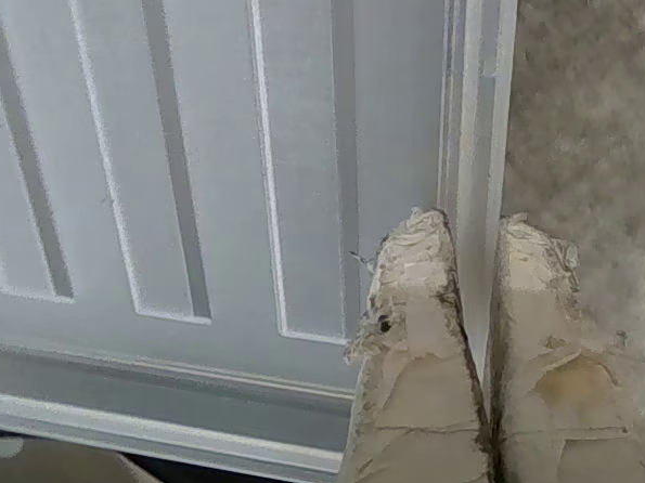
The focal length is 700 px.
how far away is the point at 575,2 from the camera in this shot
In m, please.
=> 0.456 m.
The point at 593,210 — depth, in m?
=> 0.477 m.
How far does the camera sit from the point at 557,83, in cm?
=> 46.9 cm.
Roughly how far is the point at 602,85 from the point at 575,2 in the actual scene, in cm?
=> 5.7 cm.
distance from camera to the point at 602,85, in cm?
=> 46.0 cm.
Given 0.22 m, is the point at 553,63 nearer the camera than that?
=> No.
